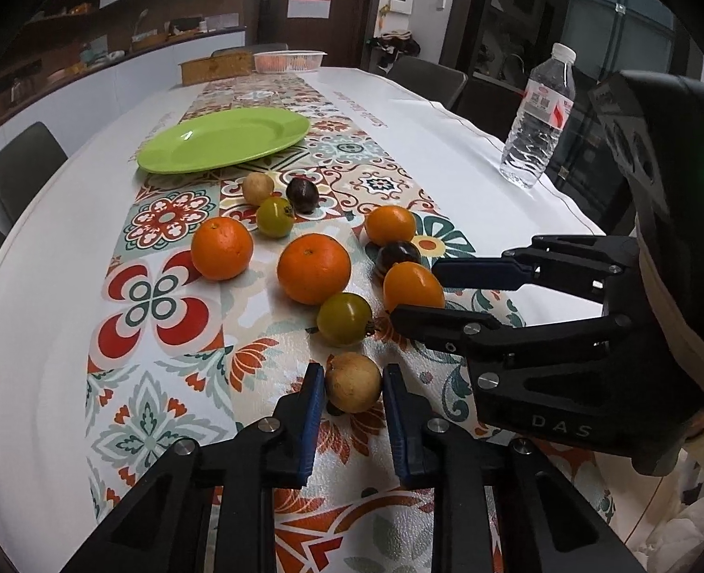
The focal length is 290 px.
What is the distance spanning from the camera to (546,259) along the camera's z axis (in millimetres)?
121

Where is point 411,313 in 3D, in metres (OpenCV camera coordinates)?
(0.028, 0.012, 0.129)

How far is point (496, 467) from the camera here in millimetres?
59

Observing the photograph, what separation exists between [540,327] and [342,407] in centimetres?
8.6

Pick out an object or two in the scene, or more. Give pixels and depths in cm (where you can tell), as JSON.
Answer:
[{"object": "water bottle", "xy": [539, 122]}, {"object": "green fruit", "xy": [344, 318], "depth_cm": 13.5}, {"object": "long white tabletop", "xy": [54, 272]}, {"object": "green plate", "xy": [227, 139], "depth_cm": 30.9}, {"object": "patterned runner", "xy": [170, 336], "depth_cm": 13.9}]

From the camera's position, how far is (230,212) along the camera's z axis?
0.214 m

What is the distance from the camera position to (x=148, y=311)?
14.7 cm

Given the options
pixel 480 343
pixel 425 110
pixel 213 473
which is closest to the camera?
pixel 213 473

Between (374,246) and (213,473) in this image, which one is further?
(374,246)

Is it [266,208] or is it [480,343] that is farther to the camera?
[266,208]

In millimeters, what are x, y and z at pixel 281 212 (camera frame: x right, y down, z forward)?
(-47, -50, 184)

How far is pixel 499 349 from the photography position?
0.281 ft

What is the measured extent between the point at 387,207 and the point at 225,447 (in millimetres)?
171

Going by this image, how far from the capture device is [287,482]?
0.062 metres

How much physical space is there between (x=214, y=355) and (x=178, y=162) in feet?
0.825

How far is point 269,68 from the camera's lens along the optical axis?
749 millimetres

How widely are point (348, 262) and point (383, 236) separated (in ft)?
0.145

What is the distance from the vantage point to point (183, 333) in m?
0.141
